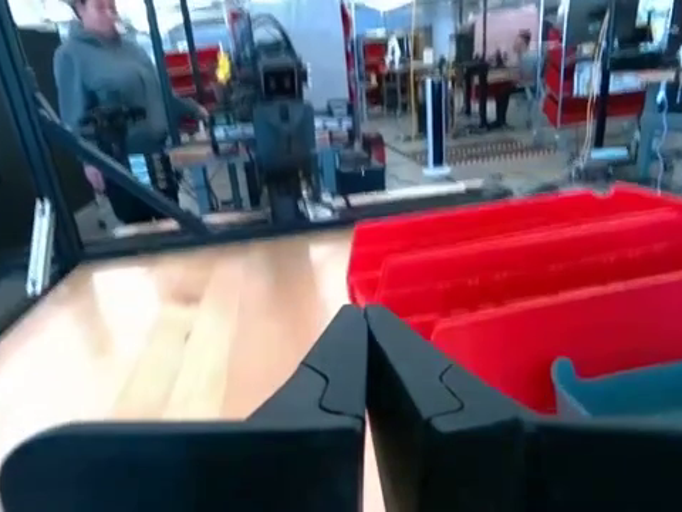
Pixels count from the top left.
**What distance is there between the spot at pixel (384, 413) and the spot at pixel (533, 394)?
A. 0.233 m
B. 0.128 m**
A

**Tell me how far it is between the spot at pixel (7, 54) and the spot at pixel (61, 155).
A. 0.092 m
B. 0.055 m
C. 0.153 m
D. 0.033 m**
C

**Please tell me the depth of the spot at pixel (384, 413) as seen from the camera.
A. 0.027 m
B. 0.144 m
C. 0.082 m
D. 0.047 m**
C

**The spot at pixel (97, 452) — depth?
A. 0.064 m
B. 0.017 m
C. 0.033 m
D. 0.009 m**
C

**What distance separates the spot at pixel (7, 54) from the camera?
A. 1.197 m
B. 0.624 m**
B

**Determine whether the spot at pixel (533, 394) or the spot at pixel (202, 336) is closer to the camera.
A. the spot at pixel (533, 394)
B. the spot at pixel (202, 336)**
A

**Is it the case that the spot at pixel (677, 334) is closer to the camera than the spot at pixel (61, 155)?
A. No
B. Yes**
B

